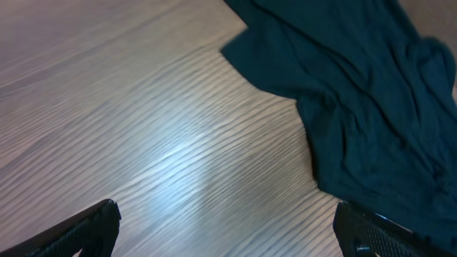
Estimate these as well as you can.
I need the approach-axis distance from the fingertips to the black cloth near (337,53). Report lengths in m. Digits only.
0.302
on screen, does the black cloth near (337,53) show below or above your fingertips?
above
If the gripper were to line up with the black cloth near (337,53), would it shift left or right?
right
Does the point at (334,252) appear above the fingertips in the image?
no
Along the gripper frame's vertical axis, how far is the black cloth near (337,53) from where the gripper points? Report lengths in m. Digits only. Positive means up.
0.027
